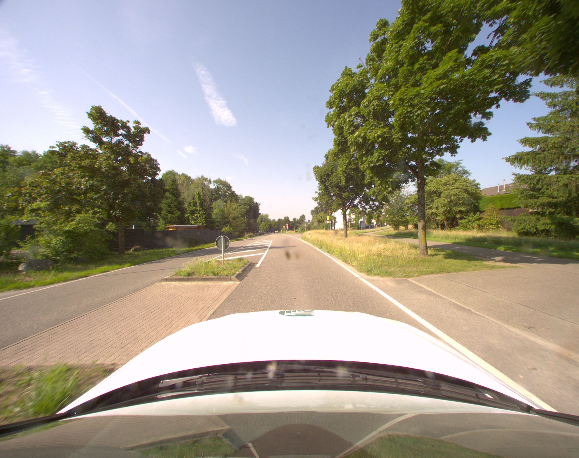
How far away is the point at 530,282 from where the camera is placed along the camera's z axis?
15.4ft

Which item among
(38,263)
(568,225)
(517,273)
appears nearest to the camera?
(517,273)

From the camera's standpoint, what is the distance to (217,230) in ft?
106

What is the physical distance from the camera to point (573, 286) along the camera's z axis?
4271mm

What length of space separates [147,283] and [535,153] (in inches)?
825

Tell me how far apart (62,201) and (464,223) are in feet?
103

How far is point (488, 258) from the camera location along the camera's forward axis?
759cm

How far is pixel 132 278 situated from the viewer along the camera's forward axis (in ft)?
22.0

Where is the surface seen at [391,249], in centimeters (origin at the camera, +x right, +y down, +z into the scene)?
(478, 104, 1064)

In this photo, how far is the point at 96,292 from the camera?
524 cm

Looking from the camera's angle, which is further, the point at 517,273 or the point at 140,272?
the point at 140,272

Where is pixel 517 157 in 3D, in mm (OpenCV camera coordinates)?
(14758, -4597, 14305)

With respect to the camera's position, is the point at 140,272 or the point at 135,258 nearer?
the point at 140,272

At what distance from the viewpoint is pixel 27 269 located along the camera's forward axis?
26.3 ft

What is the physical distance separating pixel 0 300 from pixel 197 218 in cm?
2490

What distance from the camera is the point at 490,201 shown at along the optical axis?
23.3 meters

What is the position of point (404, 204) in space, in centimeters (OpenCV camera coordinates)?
(1681, -348, 3279)

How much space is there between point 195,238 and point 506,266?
77.2ft

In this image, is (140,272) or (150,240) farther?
(150,240)

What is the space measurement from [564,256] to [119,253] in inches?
836

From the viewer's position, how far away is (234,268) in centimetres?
679

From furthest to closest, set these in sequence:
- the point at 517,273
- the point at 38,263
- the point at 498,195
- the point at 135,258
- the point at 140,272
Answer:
the point at 498,195, the point at 135,258, the point at 38,263, the point at 140,272, the point at 517,273

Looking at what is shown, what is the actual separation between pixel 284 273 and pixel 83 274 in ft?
24.4
